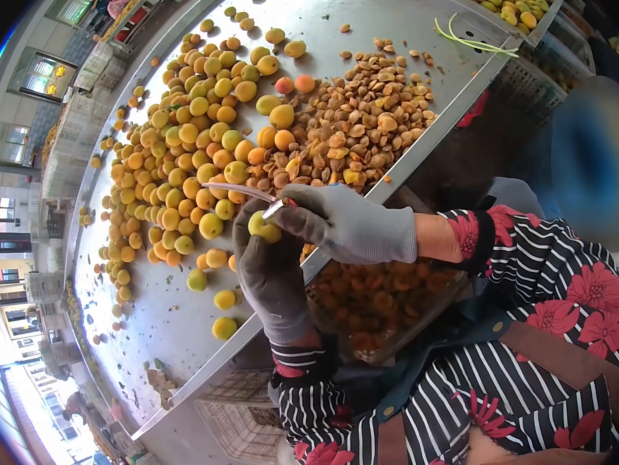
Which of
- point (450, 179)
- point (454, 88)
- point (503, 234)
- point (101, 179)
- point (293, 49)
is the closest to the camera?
point (503, 234)

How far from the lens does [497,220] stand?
0.194 metres

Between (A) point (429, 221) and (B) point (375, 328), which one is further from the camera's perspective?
(B) point (375, 328)

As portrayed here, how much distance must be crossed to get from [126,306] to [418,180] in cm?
109.4

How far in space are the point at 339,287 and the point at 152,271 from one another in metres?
0.510

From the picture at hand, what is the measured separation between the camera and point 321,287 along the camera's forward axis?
585 mm

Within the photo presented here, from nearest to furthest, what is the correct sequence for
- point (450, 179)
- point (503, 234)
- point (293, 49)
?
point (503, 234) < point (293, 49) < point (450, 179)

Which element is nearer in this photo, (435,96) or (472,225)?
(472,225)

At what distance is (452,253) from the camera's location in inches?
8.21

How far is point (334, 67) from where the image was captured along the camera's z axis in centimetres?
40.6

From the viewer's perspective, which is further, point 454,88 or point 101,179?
point 101,179

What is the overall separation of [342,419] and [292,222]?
284 mm

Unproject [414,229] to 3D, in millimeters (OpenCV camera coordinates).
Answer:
(98, -3, 207)

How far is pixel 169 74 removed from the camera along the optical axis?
0.551 m

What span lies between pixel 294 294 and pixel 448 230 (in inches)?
7.10

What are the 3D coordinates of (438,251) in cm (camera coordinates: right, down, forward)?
(12.7, 1.8, 21.0)

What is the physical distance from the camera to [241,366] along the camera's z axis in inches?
36.63

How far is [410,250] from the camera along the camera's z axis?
212mm

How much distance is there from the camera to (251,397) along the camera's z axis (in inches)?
25.47

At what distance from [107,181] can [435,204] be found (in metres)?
1.278

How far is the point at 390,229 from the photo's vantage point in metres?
0.207

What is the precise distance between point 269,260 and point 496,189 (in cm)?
34.6

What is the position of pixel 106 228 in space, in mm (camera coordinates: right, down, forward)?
(-838, -21, 718)
